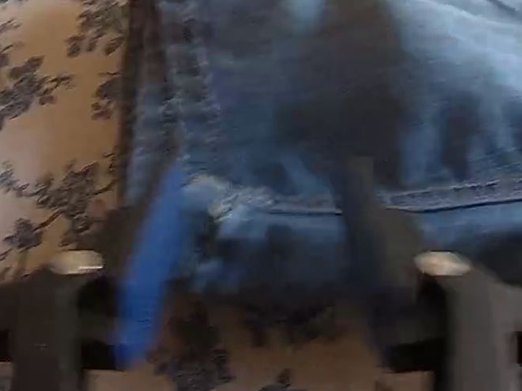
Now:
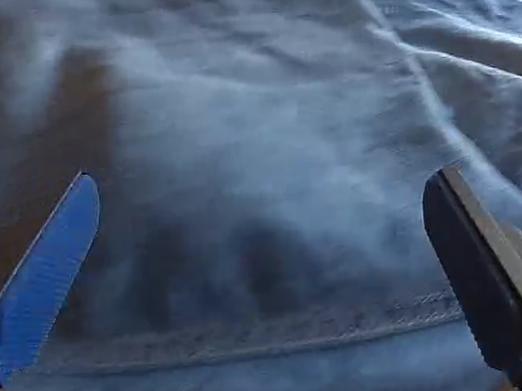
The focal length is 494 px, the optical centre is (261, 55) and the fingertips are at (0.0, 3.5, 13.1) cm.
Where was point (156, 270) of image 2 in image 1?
[453, 133]
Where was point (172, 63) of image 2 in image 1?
out of view
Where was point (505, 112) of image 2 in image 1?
out of view
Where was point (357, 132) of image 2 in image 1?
out of view
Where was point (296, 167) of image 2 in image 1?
out of view
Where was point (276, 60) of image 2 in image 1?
[491, 2]
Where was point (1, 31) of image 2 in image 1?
out of view
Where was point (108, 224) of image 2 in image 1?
[413, 97]
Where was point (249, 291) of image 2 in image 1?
out of view
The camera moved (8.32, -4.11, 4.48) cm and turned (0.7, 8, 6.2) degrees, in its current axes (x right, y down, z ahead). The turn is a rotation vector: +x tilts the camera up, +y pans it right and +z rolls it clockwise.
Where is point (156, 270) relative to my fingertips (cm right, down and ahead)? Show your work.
In image 1: (453, 133)
Lens distortion: too large to triangulate
Estimated depth ≈ 13.8 cm
Right of the camera ≈ -3.2 cm
Down from the camera ≈ 6.6 cm
Offset = (right, down, depth) − fingertips = (-3.2, 6.6, 13.8) − (0.0, 3.5, 13.1) = (-3.2, 3.1, 0.7) cm
Is that point where the fingertips would close? no
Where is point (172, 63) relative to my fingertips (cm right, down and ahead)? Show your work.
In image 1: out of view, so can't triangulate
Estimated depth ≈ 20.9 cm
Right of the camera = (x − centre x) × depth ÷ focal length = (172 − 261) × 20.9 ÷ 494 = -3.8 cm
Down from the camera = (y − centre y) × depth ÷ focal length = (63 − 55) × 20.9 ÷ 494 = 0.3 cm
Offset = (right, down, depth) − fingertips = (-3.8, 0.3, 20.9) − (0.0, 3.5, 13.1) = (-3.8, -3.2, 7.8) cm
Is that point where the fingertips would close? no
